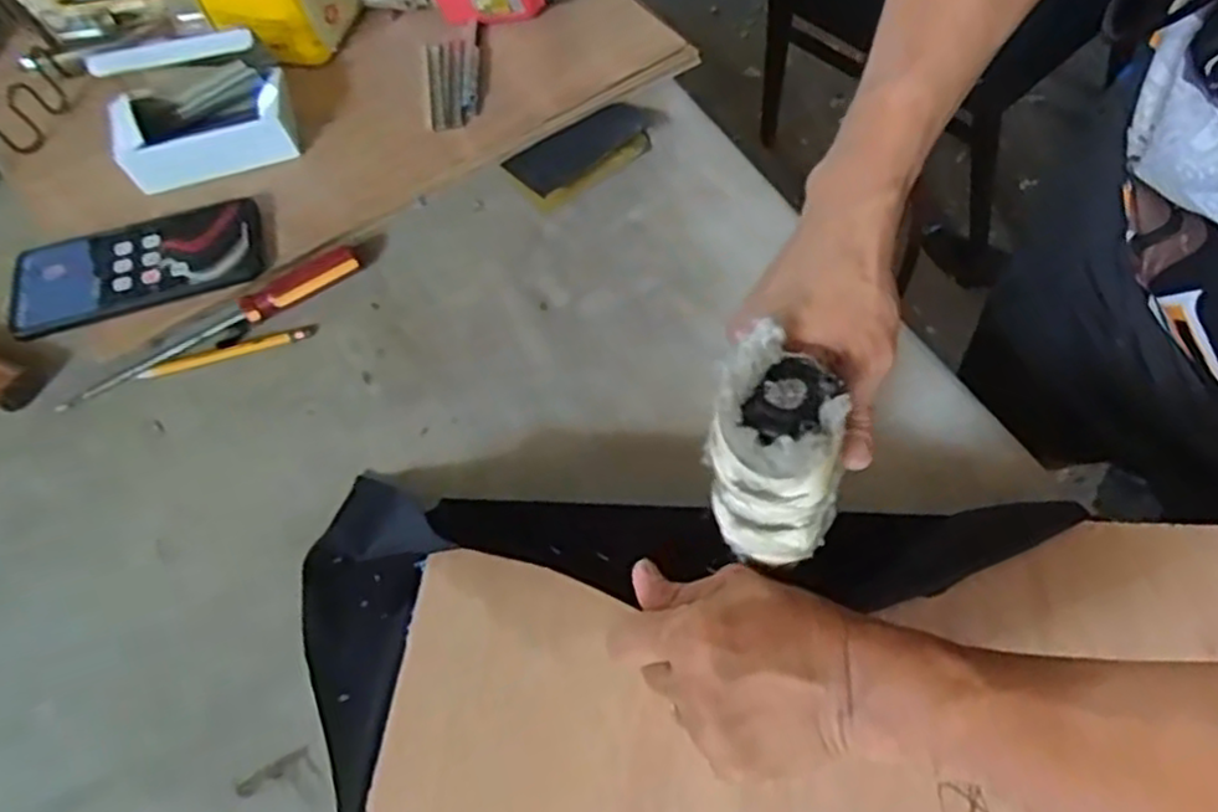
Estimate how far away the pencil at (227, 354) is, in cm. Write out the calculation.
Opposite edges: (139, 374), (317, 328)
True size across the line of sight: about 13.3 cm
Size in the image = sqrt((317 - 139)^2 + (374 - 328)^2) = 184 px
Focal length: about 820 px
Depth = focal length * true size / size in the image = 820 * 13.3 / 184 = 59.3 cm
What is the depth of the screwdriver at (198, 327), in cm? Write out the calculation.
Opposite edges: (62, 411), (358, 250)
True size across the line of sight: about 24.6 cm
Size in the image = sqrt((358 - 62)^2 + (411 - 250)^2) = 337 px
Depth = focal length * true size / size in the image = 820 * 24.6 / 337 = 59.9 cm
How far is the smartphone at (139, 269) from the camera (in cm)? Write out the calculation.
Opposite edges: (9, 300), (266, 236)
True size across the line of sight: about 19.5 cm
Size in the image = sqrt((266 - 9)^2 + (300 - 236)^2) = 265 px
Depth = focal length * true size / size in the image = 820 * 19.5 / 265 = 60.3 cm
